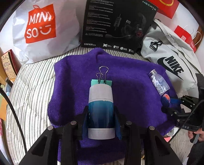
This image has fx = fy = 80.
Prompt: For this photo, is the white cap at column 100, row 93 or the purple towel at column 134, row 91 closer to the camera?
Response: The white cap is the nearer one.

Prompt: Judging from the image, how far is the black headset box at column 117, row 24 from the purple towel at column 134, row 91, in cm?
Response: Approximately 19.6 cm.

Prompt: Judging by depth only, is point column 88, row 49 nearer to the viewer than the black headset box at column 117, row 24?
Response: Nope

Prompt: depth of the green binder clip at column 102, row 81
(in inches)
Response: The depth is 5.9 in.

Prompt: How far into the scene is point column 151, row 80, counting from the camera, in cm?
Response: Estimated at 20.4 cm.

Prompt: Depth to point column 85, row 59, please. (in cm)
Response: It's about 15.8 cm away.

